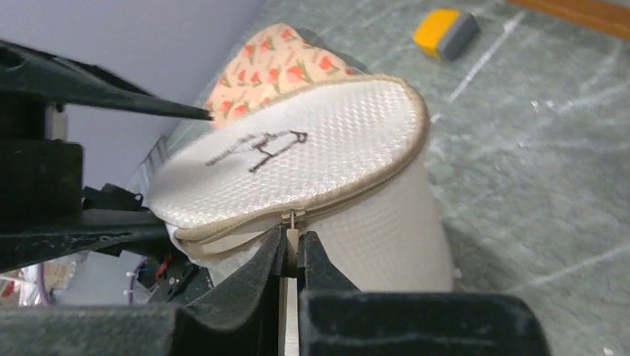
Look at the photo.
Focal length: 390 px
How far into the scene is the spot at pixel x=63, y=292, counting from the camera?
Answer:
about 81.5 centimetres
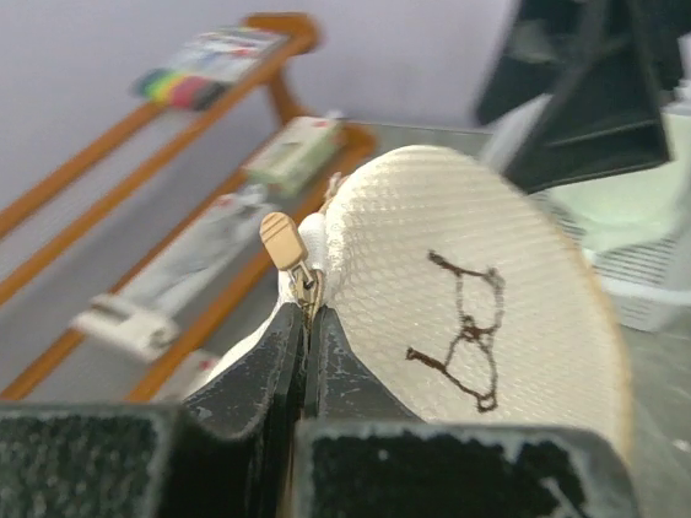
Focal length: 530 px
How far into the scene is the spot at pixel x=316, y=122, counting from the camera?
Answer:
about 63.7 centimetres
